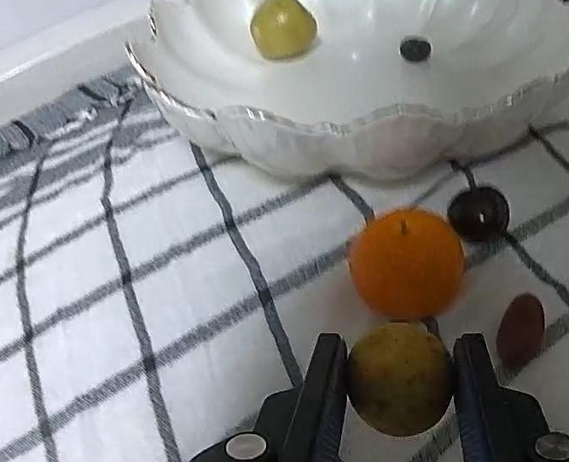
The 3D distance between the white scalloped bowl at (371, 140) and the speckled yellow-green fruit at (401, 380) comes to 4.9 inches.
The range from the camera to the spot at pixel (416, 192) is 10.4 inches.
The range from the camera to the speckled yellow-green fruit at (401, 380) is 4.4 inches.
